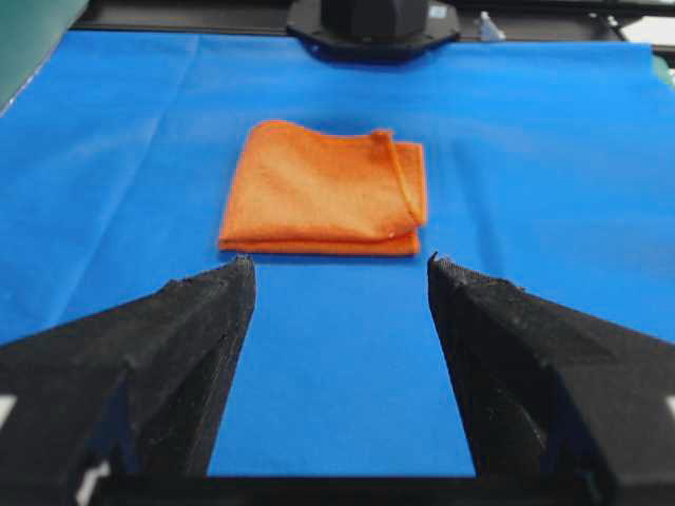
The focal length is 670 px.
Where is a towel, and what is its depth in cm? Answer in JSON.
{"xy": [326, 190], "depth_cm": 51.9}
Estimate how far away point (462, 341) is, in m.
0.138
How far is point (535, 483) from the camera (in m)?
0.084
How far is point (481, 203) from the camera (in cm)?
53.8
